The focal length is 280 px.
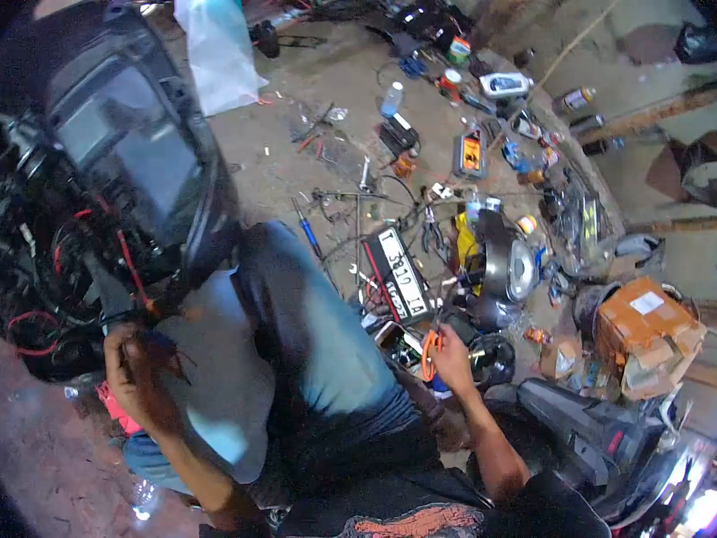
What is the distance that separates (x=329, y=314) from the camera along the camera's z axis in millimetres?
394

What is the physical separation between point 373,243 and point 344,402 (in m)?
0.54

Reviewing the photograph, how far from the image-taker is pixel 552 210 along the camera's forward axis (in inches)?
36.47

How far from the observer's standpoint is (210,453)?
28.2cm

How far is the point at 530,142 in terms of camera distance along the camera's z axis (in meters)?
0.91

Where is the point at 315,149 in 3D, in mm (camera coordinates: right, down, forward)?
(-150, -412, 885)

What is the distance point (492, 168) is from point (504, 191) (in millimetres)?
104

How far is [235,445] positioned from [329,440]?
0.17 m

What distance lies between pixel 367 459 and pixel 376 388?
0.498 ft

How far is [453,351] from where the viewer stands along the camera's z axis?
0.47 metres

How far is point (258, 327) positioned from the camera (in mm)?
384

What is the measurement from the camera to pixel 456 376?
1.405ft

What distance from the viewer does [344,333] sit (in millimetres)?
400

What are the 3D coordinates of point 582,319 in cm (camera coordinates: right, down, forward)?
(94.9, 21.5, 86.4)

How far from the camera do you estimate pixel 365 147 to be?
2.929ft

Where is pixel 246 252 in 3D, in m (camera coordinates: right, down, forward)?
(-0.162, -0.023, 0.373)

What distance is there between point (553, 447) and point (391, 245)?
73.0 cm
